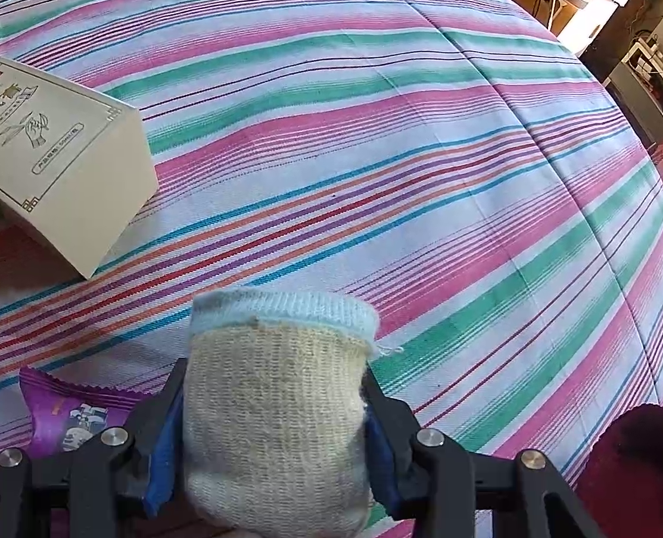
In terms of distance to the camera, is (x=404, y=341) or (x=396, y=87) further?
(x=396, y=87)

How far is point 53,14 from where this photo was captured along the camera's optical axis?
164 millimetres

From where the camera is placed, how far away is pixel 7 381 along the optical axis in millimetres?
95

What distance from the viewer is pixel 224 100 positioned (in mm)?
168

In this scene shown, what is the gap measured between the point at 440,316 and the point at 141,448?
0.405 feet

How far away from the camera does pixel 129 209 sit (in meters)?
0.13

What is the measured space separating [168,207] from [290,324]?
83 mm

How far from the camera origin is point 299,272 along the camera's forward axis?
0.14m

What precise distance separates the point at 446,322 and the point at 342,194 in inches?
2.85

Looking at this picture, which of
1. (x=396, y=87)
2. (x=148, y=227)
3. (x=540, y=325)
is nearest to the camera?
(x=148, y=227)

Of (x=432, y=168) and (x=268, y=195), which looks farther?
(x=432, y=168)

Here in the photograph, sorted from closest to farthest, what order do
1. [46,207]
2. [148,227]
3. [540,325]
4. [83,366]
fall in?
[46,207]
[83,366]
[148,227]
[540,325]

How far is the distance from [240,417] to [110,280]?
0.08 m

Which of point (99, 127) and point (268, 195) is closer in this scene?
point (99, 127)

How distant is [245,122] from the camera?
0.16 meters

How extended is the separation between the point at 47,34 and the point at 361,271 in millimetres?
264

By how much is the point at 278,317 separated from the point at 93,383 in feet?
0.26

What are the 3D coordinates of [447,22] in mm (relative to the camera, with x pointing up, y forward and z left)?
(216, 261, -113)

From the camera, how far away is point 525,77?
0.26 metres

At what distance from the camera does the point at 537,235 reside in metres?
0.19

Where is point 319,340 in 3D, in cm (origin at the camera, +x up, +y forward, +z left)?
(-1.8, 9.3, 0.3)

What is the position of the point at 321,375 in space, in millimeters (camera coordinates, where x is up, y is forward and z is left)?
(-27, 90, 2)

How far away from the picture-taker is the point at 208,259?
136mm
